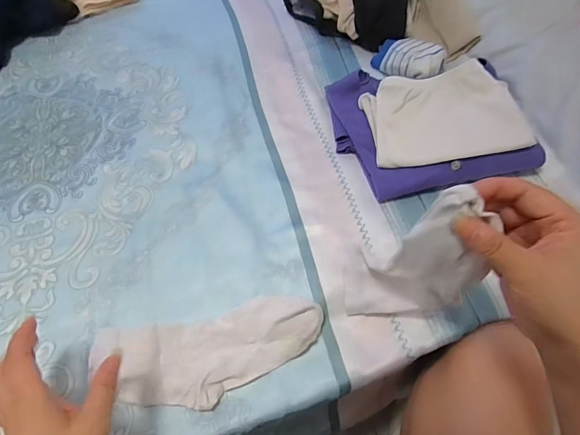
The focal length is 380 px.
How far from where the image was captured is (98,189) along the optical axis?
49.7 centimetres

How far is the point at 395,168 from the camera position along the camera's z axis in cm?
47.8

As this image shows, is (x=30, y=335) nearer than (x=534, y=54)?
Yes

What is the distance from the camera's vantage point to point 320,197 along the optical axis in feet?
1.580

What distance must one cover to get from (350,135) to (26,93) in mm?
506

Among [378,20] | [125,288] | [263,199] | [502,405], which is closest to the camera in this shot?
[502,405]

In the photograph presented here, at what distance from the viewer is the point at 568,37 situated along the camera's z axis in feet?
1.713

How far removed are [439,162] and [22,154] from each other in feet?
1.850

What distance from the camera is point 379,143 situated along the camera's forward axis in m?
0.492

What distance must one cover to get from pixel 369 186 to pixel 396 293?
14.9 cm

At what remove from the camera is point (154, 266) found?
0.435m

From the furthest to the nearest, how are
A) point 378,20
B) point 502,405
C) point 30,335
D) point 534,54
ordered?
1. point 378,20
2. point 534,54
3. point 502,405
4. point 30,335

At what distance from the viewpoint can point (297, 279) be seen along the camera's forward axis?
1.398 feet

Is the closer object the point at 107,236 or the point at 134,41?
the point at 107,236

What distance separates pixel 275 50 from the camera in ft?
2.097

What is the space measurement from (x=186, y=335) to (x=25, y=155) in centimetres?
35.9

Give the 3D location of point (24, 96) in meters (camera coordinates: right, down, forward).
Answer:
(-0.412, -0.188, 0.584)

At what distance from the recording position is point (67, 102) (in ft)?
1.896

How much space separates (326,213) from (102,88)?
1.355ft

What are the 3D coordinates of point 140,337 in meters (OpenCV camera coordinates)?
(-0.152, 0.122, 0.382)

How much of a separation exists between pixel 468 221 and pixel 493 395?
22.8 centimetres

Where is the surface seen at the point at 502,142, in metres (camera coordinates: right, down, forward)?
(0.260, -0.092, 0.460)
